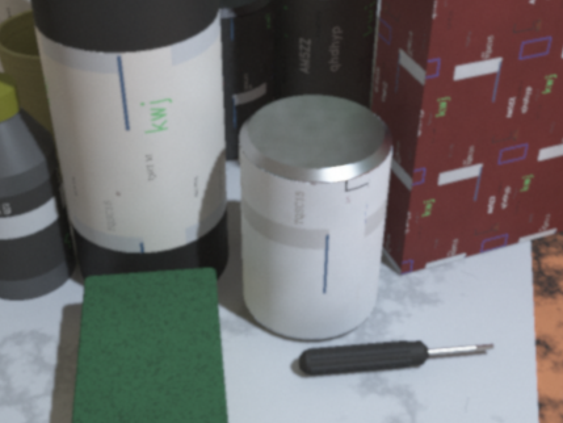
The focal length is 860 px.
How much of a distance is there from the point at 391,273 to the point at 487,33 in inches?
5.94

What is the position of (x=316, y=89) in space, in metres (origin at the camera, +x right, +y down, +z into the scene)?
(0.024, -0.082, 0.588)

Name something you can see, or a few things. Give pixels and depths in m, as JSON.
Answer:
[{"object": "sponge", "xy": [150, 376], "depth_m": 0.394}, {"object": "screwdriver", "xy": [373, 356], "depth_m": 0.432}, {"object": "bottle", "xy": [8, 191], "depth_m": 0.434}, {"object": "can", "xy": [312, 214], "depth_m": 0.401}]

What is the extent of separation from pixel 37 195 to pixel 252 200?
11.6cm

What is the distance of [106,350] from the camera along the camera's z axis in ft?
1.333

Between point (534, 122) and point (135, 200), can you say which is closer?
point (135, 200)

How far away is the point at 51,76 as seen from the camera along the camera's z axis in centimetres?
40.5

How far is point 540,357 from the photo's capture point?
0.449 meters

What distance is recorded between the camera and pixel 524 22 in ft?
1.384

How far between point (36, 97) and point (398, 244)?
0.765 feet

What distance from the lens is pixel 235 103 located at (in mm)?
559

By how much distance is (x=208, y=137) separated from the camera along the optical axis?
0.432 meters

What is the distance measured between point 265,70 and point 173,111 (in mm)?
168

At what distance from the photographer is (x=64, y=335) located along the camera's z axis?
0.458m

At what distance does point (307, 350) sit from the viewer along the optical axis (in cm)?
43.5

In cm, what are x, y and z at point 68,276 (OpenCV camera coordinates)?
(-12.2, 3.7, 49.2)
